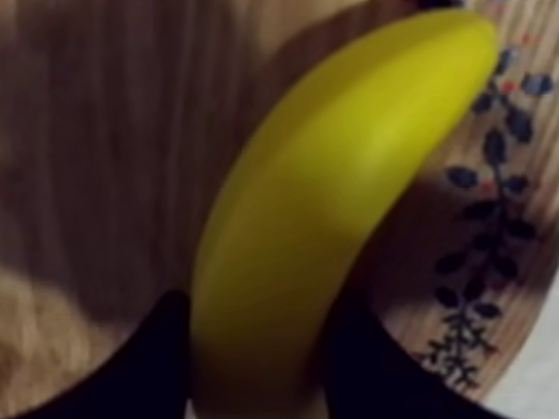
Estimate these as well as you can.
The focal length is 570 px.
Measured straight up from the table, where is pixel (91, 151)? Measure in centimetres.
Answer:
0.0 centimeters
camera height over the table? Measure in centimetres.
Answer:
11.9 centimeters
